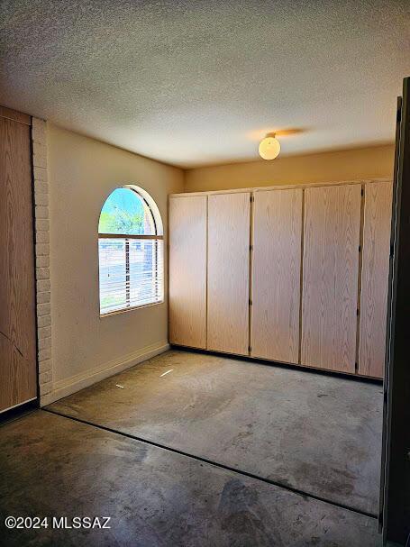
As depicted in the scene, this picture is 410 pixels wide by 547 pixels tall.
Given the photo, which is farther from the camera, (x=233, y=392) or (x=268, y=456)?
(x=233, y=392)

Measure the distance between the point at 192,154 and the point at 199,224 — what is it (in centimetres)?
86

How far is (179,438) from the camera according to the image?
270cm

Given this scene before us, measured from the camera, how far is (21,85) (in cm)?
243

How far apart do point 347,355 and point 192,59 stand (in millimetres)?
3197

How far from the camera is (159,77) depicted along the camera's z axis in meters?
2.32

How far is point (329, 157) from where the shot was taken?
4.30 meters

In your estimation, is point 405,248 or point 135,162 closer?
point 405,248

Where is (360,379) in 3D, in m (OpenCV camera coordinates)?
(1.67, 1.14, 3.89)

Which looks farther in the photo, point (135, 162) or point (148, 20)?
point (135, 162)

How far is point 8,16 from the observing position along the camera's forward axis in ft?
5.54

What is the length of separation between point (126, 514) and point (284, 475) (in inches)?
38.3

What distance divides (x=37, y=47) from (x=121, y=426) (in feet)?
8.56

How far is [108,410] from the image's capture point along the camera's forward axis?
3.16 m

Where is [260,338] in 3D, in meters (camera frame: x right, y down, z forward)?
(0.67, 0.78, 4.36)

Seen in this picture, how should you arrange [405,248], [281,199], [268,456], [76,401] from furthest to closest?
[281,199] > [76,401] > [268,456] > [405,248]

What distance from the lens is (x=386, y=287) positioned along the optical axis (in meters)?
3.69

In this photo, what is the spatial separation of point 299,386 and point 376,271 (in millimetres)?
1408

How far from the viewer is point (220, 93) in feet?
8.41

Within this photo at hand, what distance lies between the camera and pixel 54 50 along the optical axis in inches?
78.2

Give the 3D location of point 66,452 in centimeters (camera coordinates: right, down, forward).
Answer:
(-96, 124, 250)

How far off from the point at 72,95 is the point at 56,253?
1406 mm

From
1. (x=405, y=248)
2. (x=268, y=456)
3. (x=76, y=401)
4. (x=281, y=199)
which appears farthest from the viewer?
(x=281, y=199)
